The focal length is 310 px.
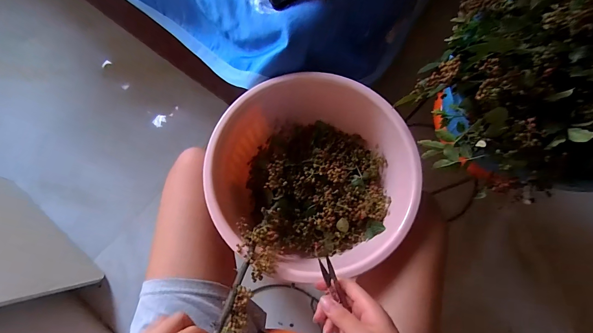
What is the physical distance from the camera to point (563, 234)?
113.9 centimetres

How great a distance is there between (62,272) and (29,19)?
3.558 feet

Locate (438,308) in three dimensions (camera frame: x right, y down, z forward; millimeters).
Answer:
(209, 208, 455)

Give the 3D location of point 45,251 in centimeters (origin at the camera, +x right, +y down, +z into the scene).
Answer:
(-61.7, 20.8, 76.2)

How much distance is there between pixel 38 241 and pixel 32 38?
0.870m

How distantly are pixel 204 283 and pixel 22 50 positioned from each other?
125.8 centimetres

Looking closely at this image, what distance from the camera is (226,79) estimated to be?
0.597 metres

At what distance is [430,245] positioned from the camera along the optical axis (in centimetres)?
47.1

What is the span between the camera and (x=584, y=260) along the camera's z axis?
1115 millimetres

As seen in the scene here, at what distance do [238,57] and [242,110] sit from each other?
0.138 metres

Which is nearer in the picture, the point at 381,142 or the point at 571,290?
the point at 381,142

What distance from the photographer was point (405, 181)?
1.615 ft

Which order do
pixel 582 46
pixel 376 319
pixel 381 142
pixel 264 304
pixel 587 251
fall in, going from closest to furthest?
pixel 376 319, pixel 582 46, pixel 381 142, pixel 264 304, pixel 587 251

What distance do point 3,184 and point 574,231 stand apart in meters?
1.722

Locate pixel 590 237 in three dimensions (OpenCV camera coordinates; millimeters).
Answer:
(1017, 245, 1071)

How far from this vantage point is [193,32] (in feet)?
2.220

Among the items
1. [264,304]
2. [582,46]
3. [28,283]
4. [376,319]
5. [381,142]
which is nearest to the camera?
[376,319]

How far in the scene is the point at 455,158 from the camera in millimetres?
420

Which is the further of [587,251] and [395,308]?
[587,251]

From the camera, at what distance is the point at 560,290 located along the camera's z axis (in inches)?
48.52

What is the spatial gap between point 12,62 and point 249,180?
112.0 centimetres

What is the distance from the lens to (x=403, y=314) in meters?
0.438

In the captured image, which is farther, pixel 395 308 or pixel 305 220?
pixel 305 220
